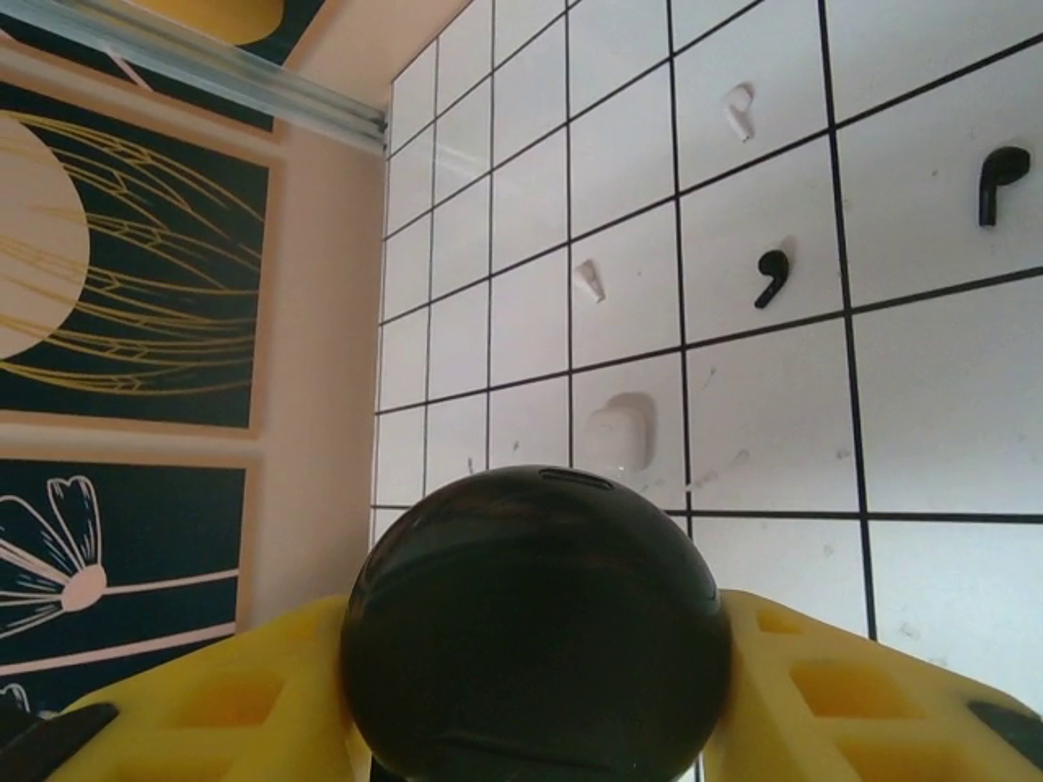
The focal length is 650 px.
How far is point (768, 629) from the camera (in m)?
0.079
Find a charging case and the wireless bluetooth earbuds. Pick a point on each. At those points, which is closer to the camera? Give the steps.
Charging case: at (536, 619), depth: about 7.6 cm
Wireless bluetooth earbuds: at (774, 266), depth: about 34.8 cm
Depths: 7.6 < 34.8
Closer: charging case
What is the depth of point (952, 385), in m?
0.281
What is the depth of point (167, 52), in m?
0.678
